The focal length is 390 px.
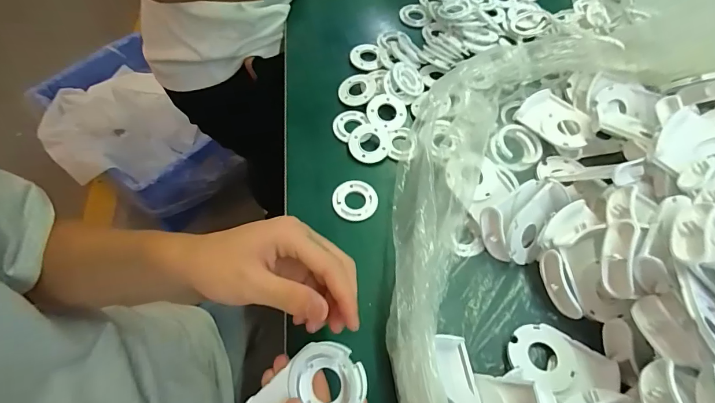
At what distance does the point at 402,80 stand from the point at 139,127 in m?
1.033

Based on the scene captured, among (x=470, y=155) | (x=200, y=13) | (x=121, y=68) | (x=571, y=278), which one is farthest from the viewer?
(x=121, y=68)

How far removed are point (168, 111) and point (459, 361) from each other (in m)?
1.179

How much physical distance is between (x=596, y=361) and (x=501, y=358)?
74 mm

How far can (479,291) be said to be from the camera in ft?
1.153

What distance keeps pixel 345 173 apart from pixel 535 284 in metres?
0.213

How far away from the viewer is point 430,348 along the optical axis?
0.283 metres

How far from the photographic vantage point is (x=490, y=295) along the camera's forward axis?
1.148ft

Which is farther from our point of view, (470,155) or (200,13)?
(200,13)

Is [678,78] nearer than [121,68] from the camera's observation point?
Yes

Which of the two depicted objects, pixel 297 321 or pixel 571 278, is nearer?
pixel 297 321

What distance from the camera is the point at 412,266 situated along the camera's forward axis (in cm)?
32.1

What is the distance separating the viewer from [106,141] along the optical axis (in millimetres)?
1163

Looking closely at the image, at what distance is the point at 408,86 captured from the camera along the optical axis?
446 mm

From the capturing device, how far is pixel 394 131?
432 mm

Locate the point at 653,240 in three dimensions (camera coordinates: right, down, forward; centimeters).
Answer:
(22.3, 2.9, 29.0)

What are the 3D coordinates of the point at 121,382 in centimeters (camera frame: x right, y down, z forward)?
(-23.2, 17.7, 37.8)

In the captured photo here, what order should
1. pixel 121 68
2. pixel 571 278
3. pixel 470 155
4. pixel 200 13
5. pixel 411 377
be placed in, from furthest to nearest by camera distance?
1. pixel 121 68
2. pixel 200 13
3. pixel 470 155
4. pixel 571 278
5. pixel 411 377

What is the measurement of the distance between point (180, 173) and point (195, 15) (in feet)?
2.491

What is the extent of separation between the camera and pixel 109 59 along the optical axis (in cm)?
130.6

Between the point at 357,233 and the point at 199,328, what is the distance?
25.9 cm

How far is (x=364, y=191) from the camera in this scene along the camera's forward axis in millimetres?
393

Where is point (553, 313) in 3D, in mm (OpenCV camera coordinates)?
(175, 100, 346)
